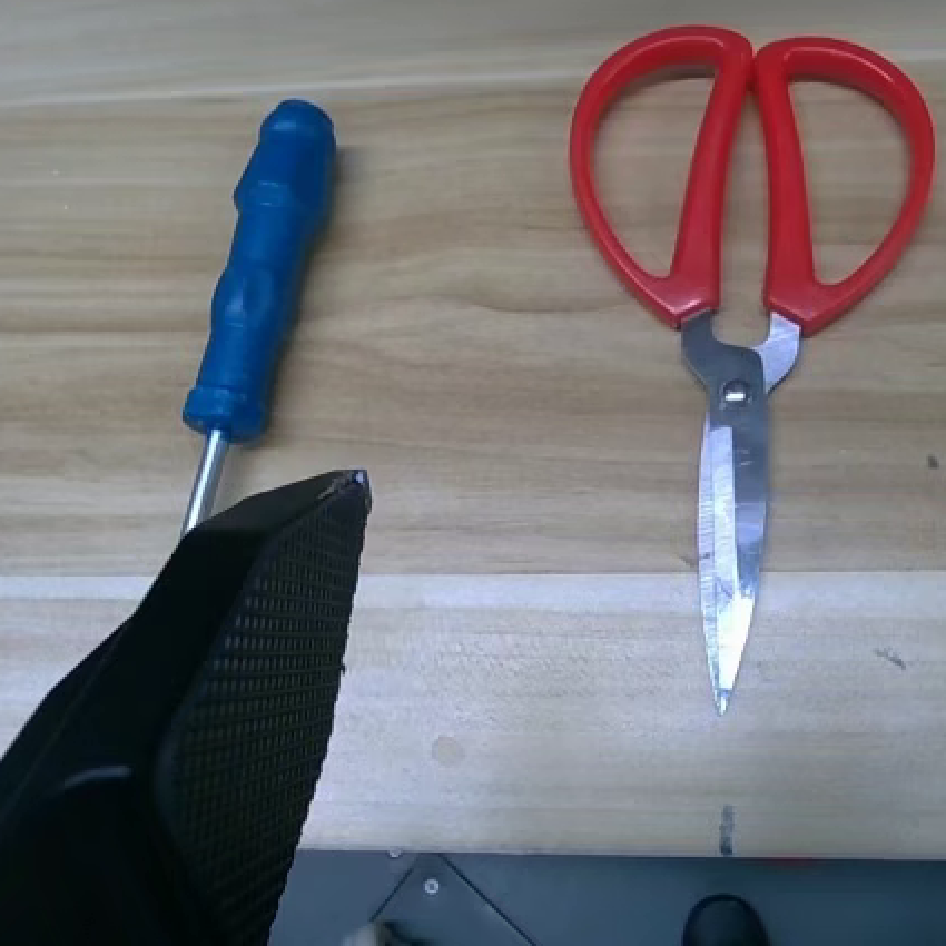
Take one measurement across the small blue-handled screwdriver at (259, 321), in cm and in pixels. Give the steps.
Actual span ≈ 1.7 cm
Edge pixels: (211, 307), (288, 330)
Span in pixels = √((288 − 211)² + (330 − 307)²) = 80 px
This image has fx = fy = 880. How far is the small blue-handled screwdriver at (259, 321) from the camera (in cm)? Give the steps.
Depth = focal length × actual span ÷ span in pixels = 880 × 1.7 ÷ 80 = 18.7 cm
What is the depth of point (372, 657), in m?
0.186
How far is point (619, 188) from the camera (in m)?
0.226
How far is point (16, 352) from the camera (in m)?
0.227
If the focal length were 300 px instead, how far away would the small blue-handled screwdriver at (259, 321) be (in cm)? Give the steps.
Depth = focal length × actual span ÷ span in pixels = 300 × 1.7 ÷ 80 = 6.4 cm
